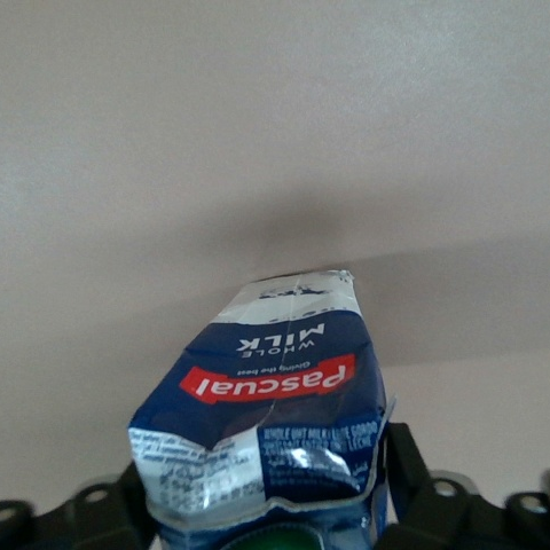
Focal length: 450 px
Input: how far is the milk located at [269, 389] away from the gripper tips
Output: 4.5cm
